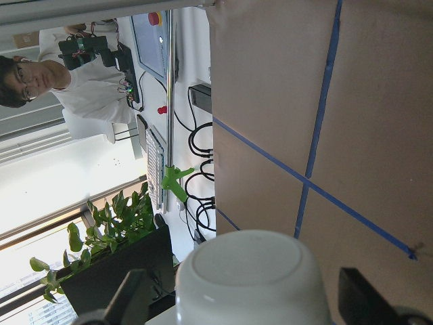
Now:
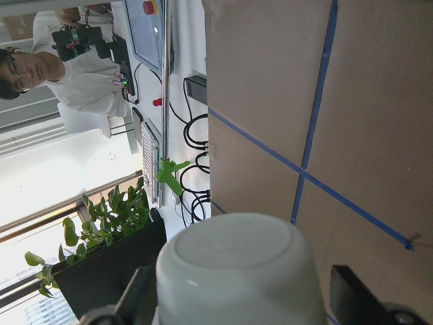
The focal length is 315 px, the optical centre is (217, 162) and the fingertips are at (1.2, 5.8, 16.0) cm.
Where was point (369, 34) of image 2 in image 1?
[371, 48]
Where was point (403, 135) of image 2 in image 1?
[405, 146]
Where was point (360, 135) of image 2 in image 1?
[363, 146]
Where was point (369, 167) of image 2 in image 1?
[372, 177]
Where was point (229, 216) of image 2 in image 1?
[240, 233]
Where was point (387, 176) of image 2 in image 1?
[390, 186]
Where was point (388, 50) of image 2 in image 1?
[390, 64]
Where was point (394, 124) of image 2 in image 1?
[396, 135]
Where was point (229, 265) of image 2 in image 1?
[243, 283]
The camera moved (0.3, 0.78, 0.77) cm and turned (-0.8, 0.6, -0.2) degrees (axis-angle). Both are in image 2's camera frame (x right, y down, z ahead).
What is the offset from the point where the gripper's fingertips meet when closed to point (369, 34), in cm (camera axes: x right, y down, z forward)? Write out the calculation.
In image 1: (371, 48)
Lens distortion: small, but the shift is too small to rely on once the turn is undone
Estimated depth ≈ 30.0 cm
Right of the camera = (x - centre x) * depth / focal length = (369 - 217) * 30.0 / 315 = 14.5 cm
Down from the camera = (y - centre y) * depth / focal length = (34 - 162) * 30.0 / 315 = -12.2 cm
Offset = (right, down, depth) - fingertips = (14.5, -12.2, 30.0) - (1.2, 5.8, 16.0) = (13.3, -18.0, 14.0) cm
Between the fingers? no
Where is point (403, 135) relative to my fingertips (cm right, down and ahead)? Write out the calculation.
In image 1: (405, 146)
Lens distortion: small
Without the rotation = (405, 146) rotated by (0.8, -0.6, 0.2) degrees = (401, 142)
Shift in y = 142 - 135 = 7 px, too small to triangulate
Estimated depth ≈ 30.8 cm
Right of the camera = (x - centre x) * depth / focal length = (403 - 217) * 30.8 / 315 = 18.2 cm
Down from the camera = (y - centre y) * depth / focal length = (135 - 162) * 30.8 / 315 = -2.6 cm
Offset = (right, down, depth) - fingertips = (18.2, -2.6, 30.8) - (1.2, 5.8, 16.0) = (17.0, -8.4, 14.8) cm
Between the fingers? no
